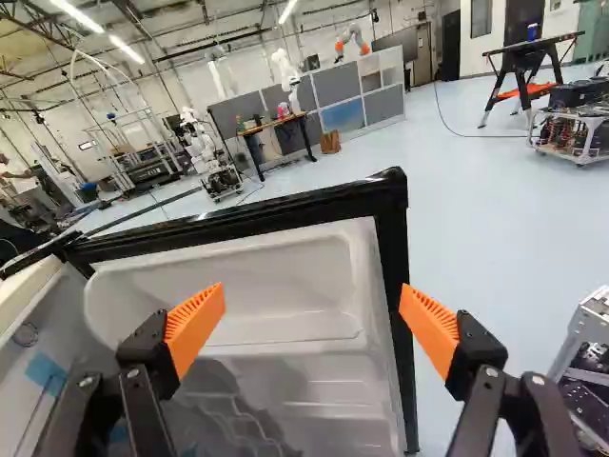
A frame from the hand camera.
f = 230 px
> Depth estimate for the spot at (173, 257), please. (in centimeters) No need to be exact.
approx. 29 centimeters
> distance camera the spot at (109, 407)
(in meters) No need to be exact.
approx. 0.10 meters
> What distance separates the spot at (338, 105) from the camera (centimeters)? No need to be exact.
approx. 391 centimeters
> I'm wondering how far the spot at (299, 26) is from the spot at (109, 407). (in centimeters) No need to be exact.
approx. 906 centimeters
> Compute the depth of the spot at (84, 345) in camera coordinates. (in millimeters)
approx. 356 millimeters
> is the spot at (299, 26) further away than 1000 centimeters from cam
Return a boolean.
false
